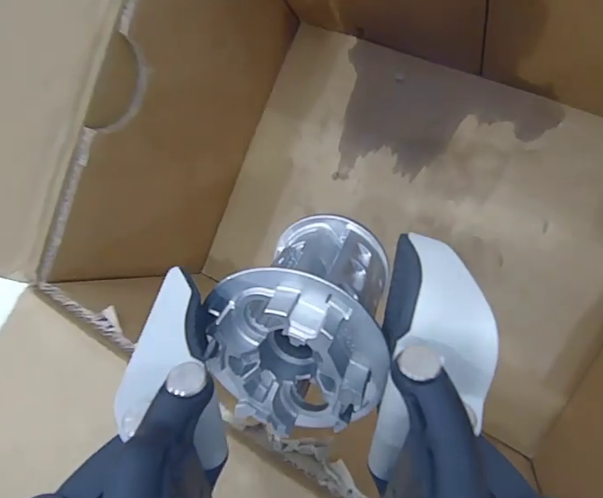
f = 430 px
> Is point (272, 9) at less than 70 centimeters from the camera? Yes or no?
Yes.
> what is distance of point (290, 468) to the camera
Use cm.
18.4 centimeters.
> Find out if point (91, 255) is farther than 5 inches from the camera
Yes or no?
Yes.
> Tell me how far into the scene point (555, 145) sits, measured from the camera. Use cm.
27.3 centimeters.
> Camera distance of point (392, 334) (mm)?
99 millimeters.
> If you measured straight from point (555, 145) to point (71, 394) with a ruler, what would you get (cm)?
31.7 centimeters.
